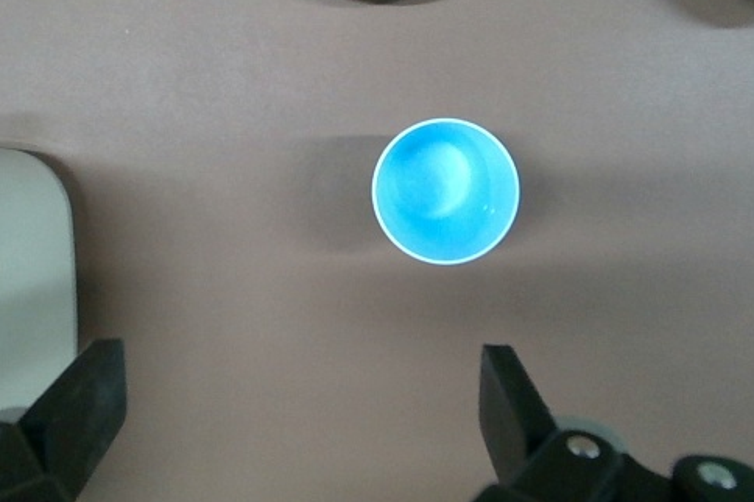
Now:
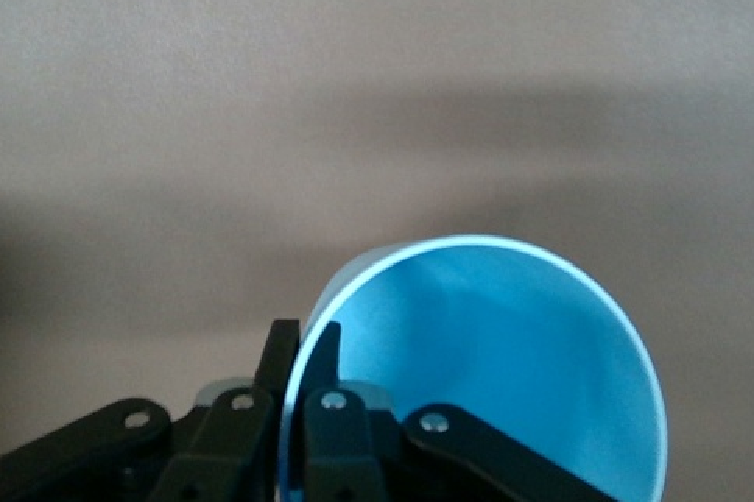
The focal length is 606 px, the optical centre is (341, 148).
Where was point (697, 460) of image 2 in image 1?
[632, 359]
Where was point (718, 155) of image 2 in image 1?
[628, 128]
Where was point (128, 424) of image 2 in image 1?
on the gripper
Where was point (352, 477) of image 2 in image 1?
on the gripper
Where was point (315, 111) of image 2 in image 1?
[343, 104]
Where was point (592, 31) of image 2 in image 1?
[533, 45]
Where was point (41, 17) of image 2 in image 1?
[155, 45]
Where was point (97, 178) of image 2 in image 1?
[190, 155]
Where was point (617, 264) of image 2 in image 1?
[562, 209]
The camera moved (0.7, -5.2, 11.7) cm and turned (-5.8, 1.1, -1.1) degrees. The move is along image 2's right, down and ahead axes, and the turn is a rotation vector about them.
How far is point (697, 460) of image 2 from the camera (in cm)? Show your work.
In image 1: (632, 359)
Lens distortion: small
Without the rotation = (632, 359) rotated by (5.8, -1.1, 1.1) degrees = (606, 296)
Disparity in y = 296 - 460 = -164 px
Pixels from centre = 296 - 148 = 148 px
Depth = (focal length * move down - pixels from centre * move ahead) / disparity = (606 * (-5.2) - 148 * 11.7) / (-164) = (-3151.2 - 1731.6) / (-164) = -4882.8 / (-164) = 29.8 cm
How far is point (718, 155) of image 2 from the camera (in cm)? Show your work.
In image 1: (628, 128)
Lens distortion: small
Without the rotation = (628, 128) rotated by (5.8, -1.1, 1.1) degrees = (617, 72)
Disparity in x = 617 - 718 = -101 px
Pixels from centre = 617 - 341 = 276 px
Depth = (focal length * move right - pixels from centre * move ahead) / disparity = (606 * 0.7 - 276 * 11.7) / (-101) = (424.2 - 3229.2) / (-101) = -2805 / (-101) = 27.8 cm
